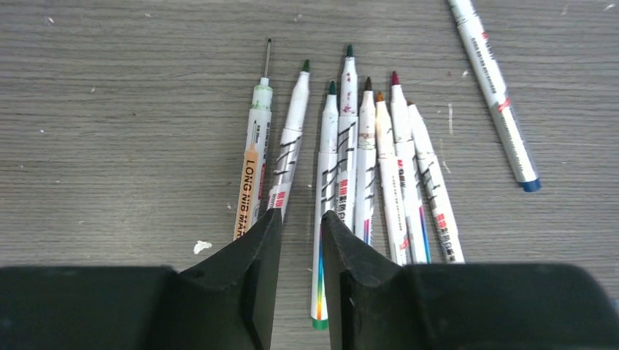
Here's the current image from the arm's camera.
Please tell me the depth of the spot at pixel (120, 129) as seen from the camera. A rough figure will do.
The spot at pixel (120, 129) sits about 16 cm away.

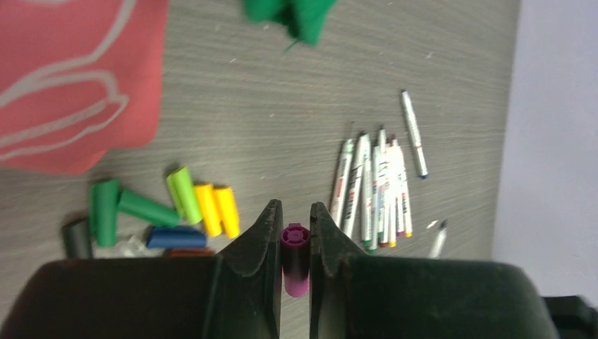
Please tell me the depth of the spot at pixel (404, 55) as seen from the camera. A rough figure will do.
The spot at pixel (404, 55) sits about 37 cm away.

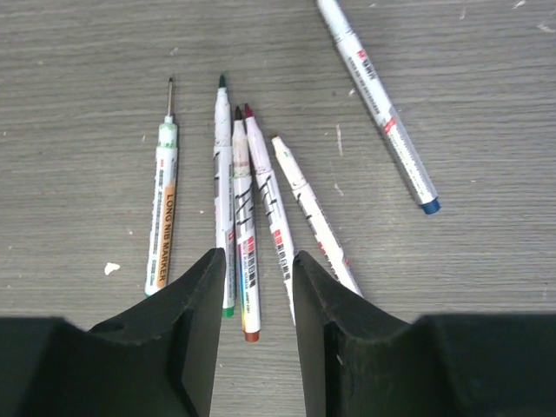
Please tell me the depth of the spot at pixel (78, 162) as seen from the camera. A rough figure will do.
The spot at pixel (78, 162) sits about 21 cm away.

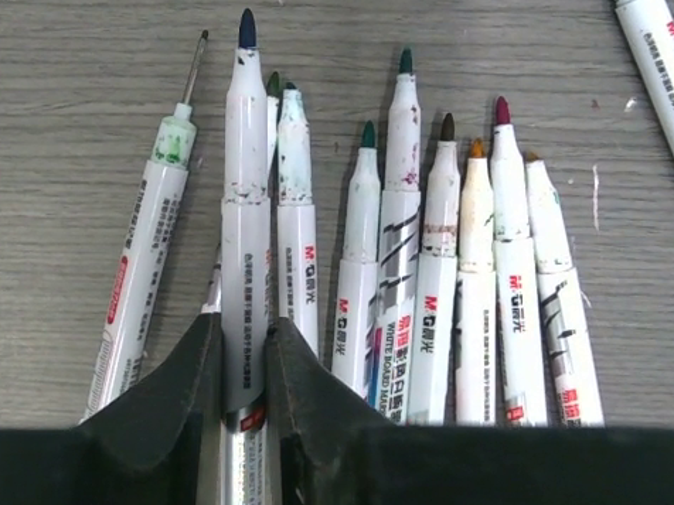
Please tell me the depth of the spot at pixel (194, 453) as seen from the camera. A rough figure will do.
The spot at pixel (194, 453) sits about 8 cm away.

